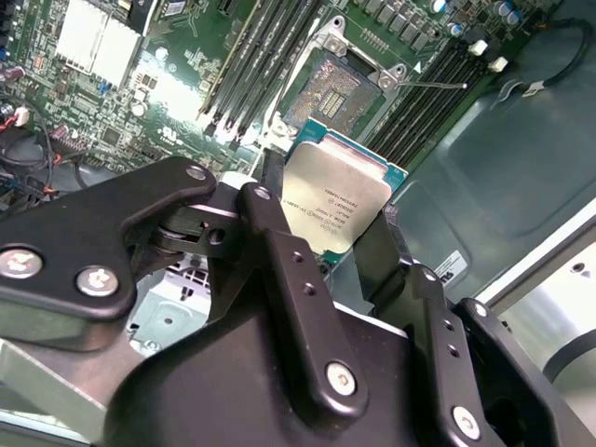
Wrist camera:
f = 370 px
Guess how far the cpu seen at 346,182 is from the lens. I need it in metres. About 0.141 metres.
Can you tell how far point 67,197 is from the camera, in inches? About 2.9 inches.
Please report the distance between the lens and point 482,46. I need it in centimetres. About 24.1 centimetres.
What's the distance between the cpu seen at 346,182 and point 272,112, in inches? About 6.1 inches.
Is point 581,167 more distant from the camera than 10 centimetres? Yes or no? Yes.
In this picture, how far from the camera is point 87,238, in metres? About 0.067 metres.
